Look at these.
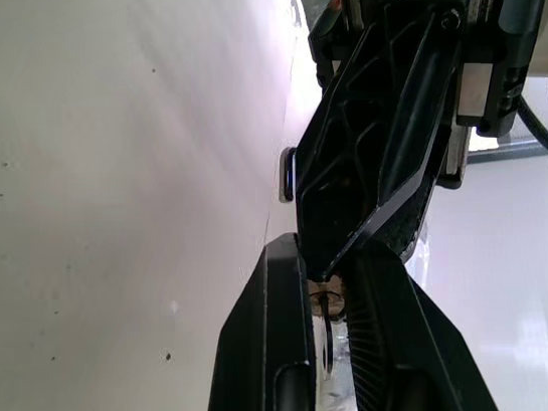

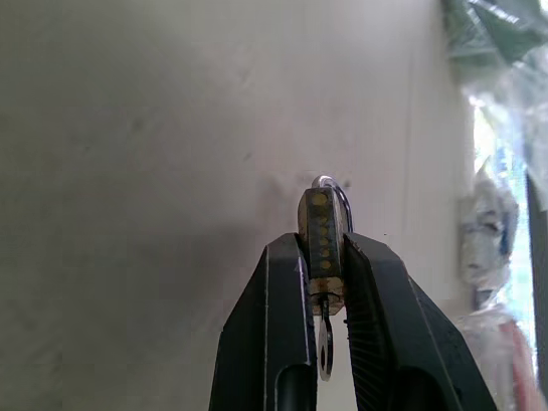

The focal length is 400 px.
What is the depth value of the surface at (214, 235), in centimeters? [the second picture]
9.8 centimetres

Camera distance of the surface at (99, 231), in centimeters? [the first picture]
15.5 centimetres

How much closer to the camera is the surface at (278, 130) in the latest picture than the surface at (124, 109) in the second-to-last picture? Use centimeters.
5.4 centimetres

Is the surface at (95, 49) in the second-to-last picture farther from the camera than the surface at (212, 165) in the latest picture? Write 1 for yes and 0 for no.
1

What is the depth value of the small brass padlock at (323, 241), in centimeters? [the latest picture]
9.1 centimetres

